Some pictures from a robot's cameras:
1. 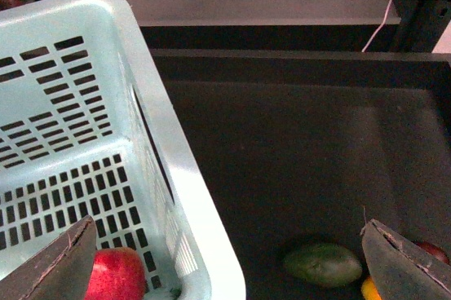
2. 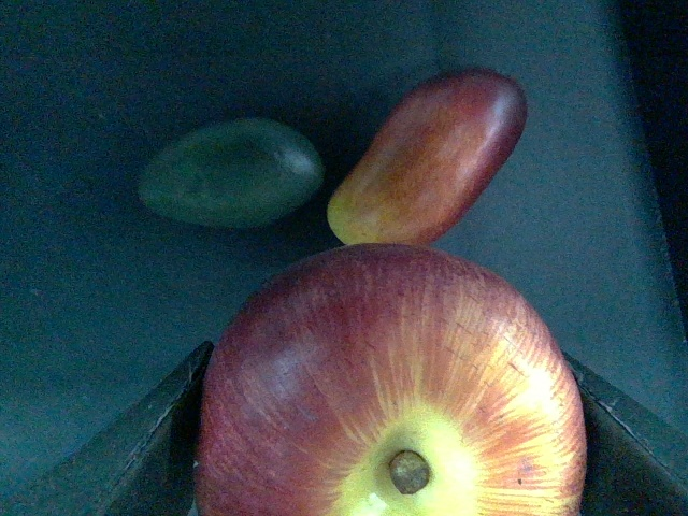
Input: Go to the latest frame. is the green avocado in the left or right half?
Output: left
